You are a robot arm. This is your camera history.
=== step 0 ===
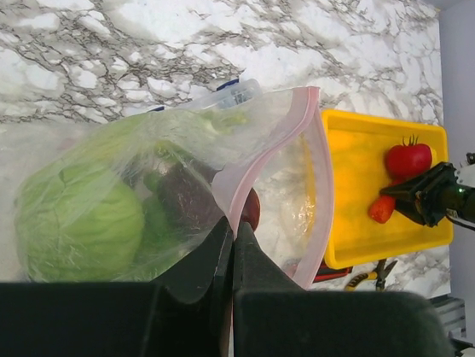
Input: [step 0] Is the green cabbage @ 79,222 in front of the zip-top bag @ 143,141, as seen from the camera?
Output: yep
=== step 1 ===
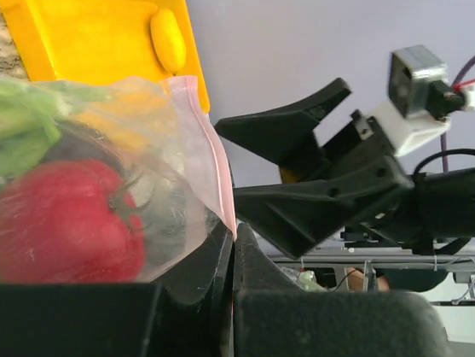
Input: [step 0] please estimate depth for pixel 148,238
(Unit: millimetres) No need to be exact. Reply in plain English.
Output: Depth: 228 mm.
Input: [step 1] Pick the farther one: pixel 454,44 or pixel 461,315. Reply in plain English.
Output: Pixel 461,315 is more distant.
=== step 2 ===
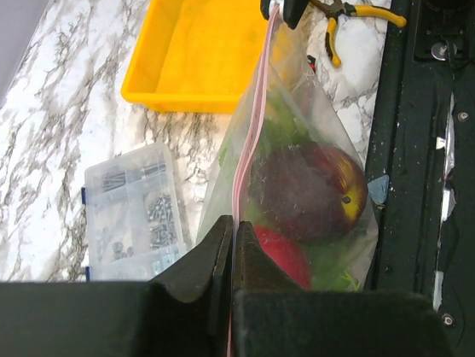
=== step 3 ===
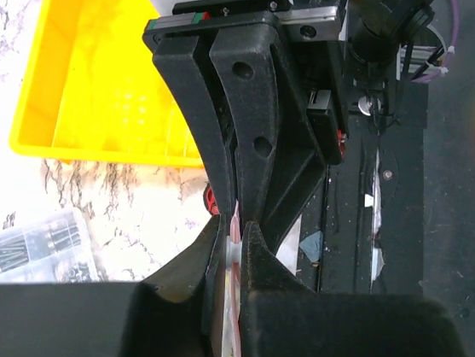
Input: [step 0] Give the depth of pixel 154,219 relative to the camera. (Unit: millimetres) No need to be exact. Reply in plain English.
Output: Roughly 227 mm from the viewpoint.
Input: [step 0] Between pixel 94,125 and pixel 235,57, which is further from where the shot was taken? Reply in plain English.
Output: It would be pixel 235,57.
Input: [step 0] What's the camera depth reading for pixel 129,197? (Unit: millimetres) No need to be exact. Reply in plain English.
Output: It's about 231 mm away.
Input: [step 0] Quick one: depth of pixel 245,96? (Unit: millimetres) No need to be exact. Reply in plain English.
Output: The depth is 459 mm.
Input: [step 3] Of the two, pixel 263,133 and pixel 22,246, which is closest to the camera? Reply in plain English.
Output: Pixel 263,133 is closer.
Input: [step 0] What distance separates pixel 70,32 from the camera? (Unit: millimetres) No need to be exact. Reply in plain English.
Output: 393 mm.
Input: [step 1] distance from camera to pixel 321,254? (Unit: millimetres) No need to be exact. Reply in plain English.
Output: Its depth is about 905 mm.
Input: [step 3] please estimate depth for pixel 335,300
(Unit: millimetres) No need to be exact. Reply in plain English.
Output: Somewhere near 31 mm.
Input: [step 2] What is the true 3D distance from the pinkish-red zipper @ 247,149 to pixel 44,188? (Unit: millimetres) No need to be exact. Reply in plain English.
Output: Around 529 mm.
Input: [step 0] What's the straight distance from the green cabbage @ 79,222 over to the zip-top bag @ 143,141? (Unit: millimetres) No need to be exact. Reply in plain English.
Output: I get 73 mm.
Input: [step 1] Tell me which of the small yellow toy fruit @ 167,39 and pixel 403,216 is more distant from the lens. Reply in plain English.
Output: It's the small yellow toy fruit @ 167,39.
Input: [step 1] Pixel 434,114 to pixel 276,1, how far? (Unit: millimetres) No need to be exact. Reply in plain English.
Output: Estimated: 639 mm.
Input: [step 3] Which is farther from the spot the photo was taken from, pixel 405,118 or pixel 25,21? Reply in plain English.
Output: Pixel 25,21 is the farther one.
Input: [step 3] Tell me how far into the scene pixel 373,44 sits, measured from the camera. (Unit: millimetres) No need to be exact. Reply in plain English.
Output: 420 mm or so.
